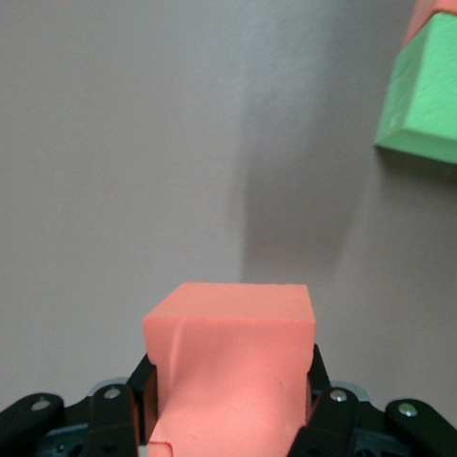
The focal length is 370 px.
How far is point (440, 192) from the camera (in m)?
0.25
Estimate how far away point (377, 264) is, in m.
0.26
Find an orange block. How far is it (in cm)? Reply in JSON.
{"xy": [230, 347], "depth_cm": 13.2}
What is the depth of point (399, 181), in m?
0.25
